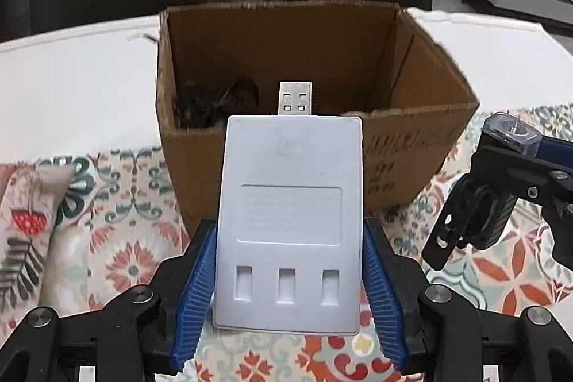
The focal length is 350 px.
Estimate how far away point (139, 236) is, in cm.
30.1
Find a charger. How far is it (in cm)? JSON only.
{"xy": [288, 219], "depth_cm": 11.0}
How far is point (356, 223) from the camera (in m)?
0.110
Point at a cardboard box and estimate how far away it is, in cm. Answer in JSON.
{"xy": [319, 104], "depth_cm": 40.9}
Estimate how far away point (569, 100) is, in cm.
53.2
